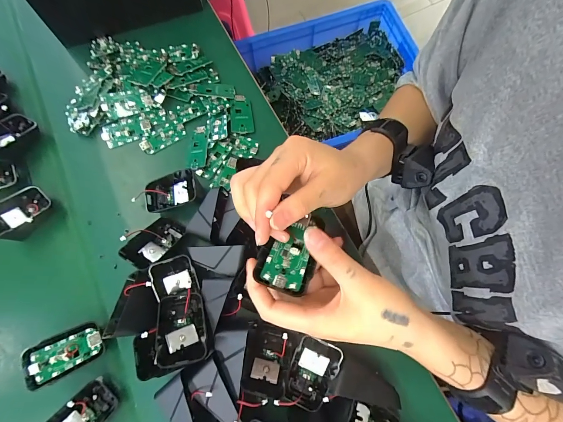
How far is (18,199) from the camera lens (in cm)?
35.3

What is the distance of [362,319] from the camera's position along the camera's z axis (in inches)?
8.03

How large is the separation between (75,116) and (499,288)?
533mm

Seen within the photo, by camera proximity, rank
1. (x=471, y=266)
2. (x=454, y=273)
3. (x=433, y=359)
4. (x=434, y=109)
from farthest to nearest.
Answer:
1. (x=434, y=109)
2. (x=454, y=273)
3. (x=471, y=266)
4. (x=433, y=359)

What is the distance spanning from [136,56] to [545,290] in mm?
556

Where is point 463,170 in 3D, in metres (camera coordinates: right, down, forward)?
(0.157, -0.035, 0.238)

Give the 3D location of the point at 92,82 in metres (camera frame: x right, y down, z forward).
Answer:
(-0.279, -0.190, 0.407)

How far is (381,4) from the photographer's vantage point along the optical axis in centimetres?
78.8

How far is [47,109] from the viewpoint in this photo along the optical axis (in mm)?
414

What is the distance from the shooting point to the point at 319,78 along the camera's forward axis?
78.8cm

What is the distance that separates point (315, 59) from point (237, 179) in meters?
0.754

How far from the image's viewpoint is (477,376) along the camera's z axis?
0.224 metres

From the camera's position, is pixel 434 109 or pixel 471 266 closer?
pixel 471 266

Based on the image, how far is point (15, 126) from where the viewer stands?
0.388m

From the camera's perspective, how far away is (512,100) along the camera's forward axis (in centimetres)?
19.6

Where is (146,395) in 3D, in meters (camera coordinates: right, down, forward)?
(-0.149, 0.204, 0.305)

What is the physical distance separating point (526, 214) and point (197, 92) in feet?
1.322

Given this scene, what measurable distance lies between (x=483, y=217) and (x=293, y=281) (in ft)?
0.561

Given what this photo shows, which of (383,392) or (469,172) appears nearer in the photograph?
(469,172)

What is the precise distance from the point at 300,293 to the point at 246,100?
30.8 centimetres

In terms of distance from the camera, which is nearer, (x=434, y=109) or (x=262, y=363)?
(x=262, y=363)

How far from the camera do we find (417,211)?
0.364 m

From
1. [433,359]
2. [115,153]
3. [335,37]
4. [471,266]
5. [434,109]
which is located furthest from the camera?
[335,37]
